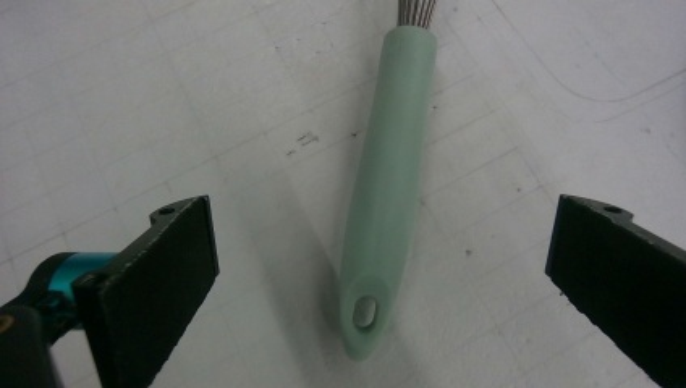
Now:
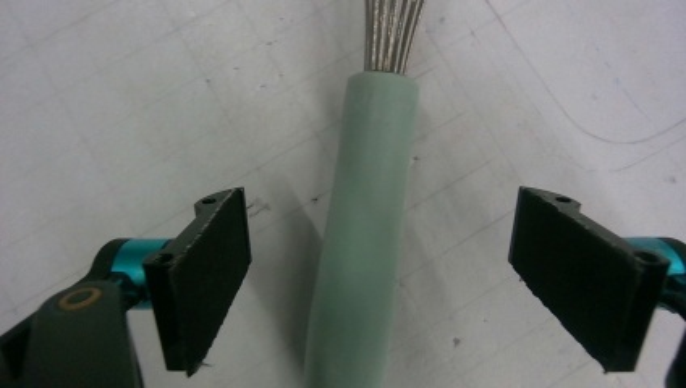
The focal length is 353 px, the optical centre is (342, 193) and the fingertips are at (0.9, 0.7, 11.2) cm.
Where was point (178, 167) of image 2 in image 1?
[249, 107]
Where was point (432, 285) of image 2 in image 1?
[448, 204]
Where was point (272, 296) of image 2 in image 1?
[318, 206]
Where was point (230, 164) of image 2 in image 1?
[290, 105]
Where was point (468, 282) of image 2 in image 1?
[478, 204]
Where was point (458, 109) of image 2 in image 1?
[468, 72]
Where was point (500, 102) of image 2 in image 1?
[501, 68]
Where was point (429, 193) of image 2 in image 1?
[445, 133]
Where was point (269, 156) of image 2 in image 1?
[320, 100]
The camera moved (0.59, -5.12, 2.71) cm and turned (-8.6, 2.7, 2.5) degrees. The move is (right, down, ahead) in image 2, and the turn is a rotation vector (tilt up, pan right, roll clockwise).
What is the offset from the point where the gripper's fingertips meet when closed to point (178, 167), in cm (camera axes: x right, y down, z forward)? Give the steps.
Match in image 1: (249, 107)
Lens distortion: small
Corrected for the turn = (249, 107) rotated by (8.6, -2.7, -2.5) degrees = (221, 51)
Parallax in y = 51 - 167 = -116 px
Pixels from centre = 51 - 193 = -142 px
Depth = (focal length × move down - pixels from centre × move ahead) / parallax = (353 × (-5.12) - (-142) × 2.71) / (-116) = (-1807.36 - (-384.82)) / (-116) = -1422.54 / (-116) = 12.3 cm
Right of the camera = (x - centre x) × depth / focal length = (178 - 342) × 12.3 / 353 = -5.7 cm
Down from the camera = (y - centre y) × depth / focal length = (167 - 193) × 12.3 / 353 = -0.9 cm
From the fingertips = (right, down, depth) - fingertips = (-5.7, -0.9, 12.3) - (0.9, 0.7, 11.2) = (-6.6, -1.6, 1.1) cm
Between the fingers? no
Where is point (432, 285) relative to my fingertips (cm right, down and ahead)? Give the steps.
Match in image 1: (448, 204)
Lens distortion: small
Corrected for the turn = (448, 204) rotated by (8.6, -2.7, -2.5) degrees = (430, 147)
Parallax in y = 147 - 285 = -138 px
Pixels from centre = 147 - 193 = -46 px
Depth = (focal length × move down - pixels from centre × move ahead) / parallax = (353 × (-5.12) - (-46) × 2.71) / (-138) = (-1807.36 - (-124.66)) / (-138) = -1682.7 / (-138) = 12.2 cm
Right of the camera = (x - centre x) × depth / focal length = (432 - 342) × 12.2 / 353 = 3.1 cm
Down from the camera = (y - centre y) × depth / focal length = (285 - 193) × 12.2 / 353 = 3.2 cm
From the fingertips = (right, down, depth) - fingertips = (3.1, 3.2, 12.2) - (0.9, 0.7, 11.2) = (2.2, 2.5, 1.0) cm
Between the fingers? no
